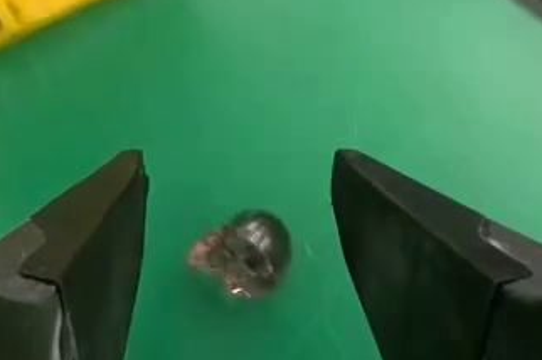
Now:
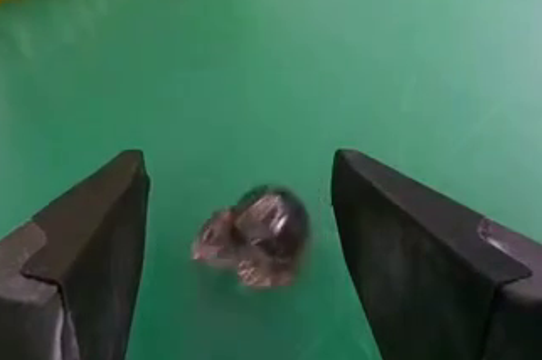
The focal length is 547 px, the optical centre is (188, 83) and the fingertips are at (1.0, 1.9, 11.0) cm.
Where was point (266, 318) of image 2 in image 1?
[252, 331]
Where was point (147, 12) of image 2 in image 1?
[119, 58]
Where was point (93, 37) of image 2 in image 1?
[68, 82]
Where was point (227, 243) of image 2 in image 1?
[216, 262]
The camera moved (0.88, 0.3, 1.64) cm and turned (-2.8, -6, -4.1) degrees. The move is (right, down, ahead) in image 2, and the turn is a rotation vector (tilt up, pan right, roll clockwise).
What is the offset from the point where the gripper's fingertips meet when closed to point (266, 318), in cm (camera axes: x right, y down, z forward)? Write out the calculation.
Same point in image 1: (252, 331)
Lens distortion: small
Without the rotation = (252, 331) rotated by (2.8, 6, 4.1) degrees = (292, 309)
Shift in x = 292 - 266 = 26 px
Pixels from centre = 292 - 188 = 104 px
Depth = (focal length * move right - pixels from centre * move ahead) / shift = (547 * 0.88 - 104 * 1.64) / 26 = (481.36 - 170.56) / 26 = 310.8 / 26 = 12.0 cm
Right of the camera = (x - centre x) * depth / focal length = (266 - 188) * 12.0 / 547 = 1.7 cm
Down from the camera = (y - centre y) * depth / focal length = (318 - 83) * 12.0 / 547 = 5.2 cm
From the fingertips = (right, down, depth) - fingertips = (1.7, 5.2, 12.0) - (1.0, 1.9, 11.0) = (0.7, 3.3, 1.0) cm
Between the fingers? no
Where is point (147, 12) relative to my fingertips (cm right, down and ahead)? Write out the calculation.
Same point in image 1: (119, 58)
Lens distortion: small
Without the rotation = (119, 58) rotated by (2.8, 6, 4.1) degrees = (179, 29)
Shift in x = 179 - 147 = 32 px
Pixels from centre = 179 - 188 = -9 px
Depth = (focal length * move right - pixels from centre * move ahead) / shift = (547 * 0.88 - (-9) * 1.64) / 32 = (481.36 - (-14.76)) / 32 = 496.12 / 32 = 15.5 cm
Right of the camera = (x - centre x) * depth / focal length = (147 - 188) * 15.5 / 547 = -1.2 cm
Down from the camera = (y - centre y) * depth / focal length = (12 - 83) * 15.5 / 547 = -2.0 cm
From the fingertips = (right, down, depth) - fingertips = (-1.2, -2.0, 15.5) - (1.0, 1.9, 11.0) = (-2.2, -3.9, 4.5) cm
Between the fingers? no
